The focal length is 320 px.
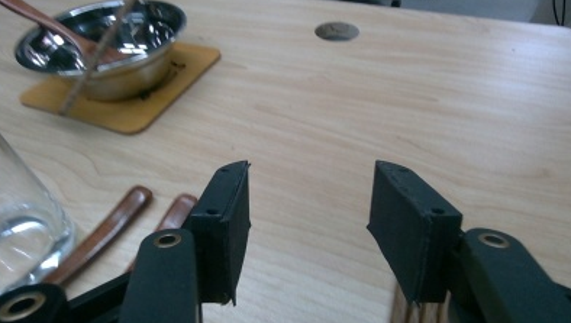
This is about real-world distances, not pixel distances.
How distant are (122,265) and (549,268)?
0.231 meters

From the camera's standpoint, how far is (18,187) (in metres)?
0.149

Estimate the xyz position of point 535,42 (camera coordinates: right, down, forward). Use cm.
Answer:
(25.8, -12.3, 32.4)

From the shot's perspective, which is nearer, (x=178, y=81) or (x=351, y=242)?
(x=351, y=242)

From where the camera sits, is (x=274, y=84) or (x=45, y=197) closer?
(x=45, y=197)

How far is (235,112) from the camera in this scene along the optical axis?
0.263 m

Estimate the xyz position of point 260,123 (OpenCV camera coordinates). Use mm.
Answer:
(-20, -30, 252)

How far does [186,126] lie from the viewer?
0.253 metres

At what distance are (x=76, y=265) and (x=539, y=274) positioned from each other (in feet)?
0.647

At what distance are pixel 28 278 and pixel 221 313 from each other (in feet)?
0.341

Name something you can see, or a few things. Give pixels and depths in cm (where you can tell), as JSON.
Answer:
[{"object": "tan coaster", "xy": [174, 71], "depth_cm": 30.2}, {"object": "bowl", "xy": [102, 35]}]

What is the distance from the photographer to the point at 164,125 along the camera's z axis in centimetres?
25.6

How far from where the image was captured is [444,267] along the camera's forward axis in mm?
70

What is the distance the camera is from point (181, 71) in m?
0.302

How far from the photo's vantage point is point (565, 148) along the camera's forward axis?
0.730ft

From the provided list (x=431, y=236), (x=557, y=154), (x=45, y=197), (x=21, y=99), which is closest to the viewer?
(x=431, y=236)

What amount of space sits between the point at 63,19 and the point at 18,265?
0.751ft

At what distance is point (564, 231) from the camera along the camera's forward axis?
0.588 ft
